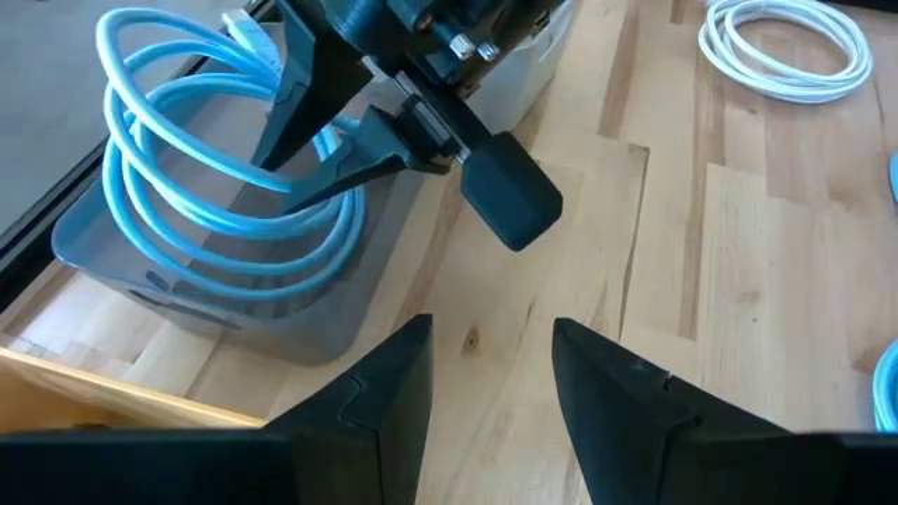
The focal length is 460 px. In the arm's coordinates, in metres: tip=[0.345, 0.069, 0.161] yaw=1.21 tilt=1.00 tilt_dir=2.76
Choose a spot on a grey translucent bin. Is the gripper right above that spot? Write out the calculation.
Grey translucent bin: at (286, 303)
Spot straight below the gripper: (466, 477)
Error right in the image ≈ -0.110 m
Error up in the image ≈ 0.097 m
Image right, in the arm's axes = (cos(yaw), sin(yaw)) = (cos(1.21), sin(1.21)) = (0.353, 0.936)
Image up, in the arm's axes = (-sin(yaw), cos(yaw)) = (-0.936, 0.353)
Move = error right · image right + error up · image up = -0.110 · (0.353, 0.936) + 0.097 · (-0.936, 0.353) = (-0.130, -0.069) m
Target = tip + move = (0.345, 0.069) + (-0.130, -0.069) = (0.215, 0.000) m
Distance to move = √((-0.130)² + (-0.069)²) = 0.147 m
Lined up (within 0.02 m)? 0.147 ≥ 0.02, so no
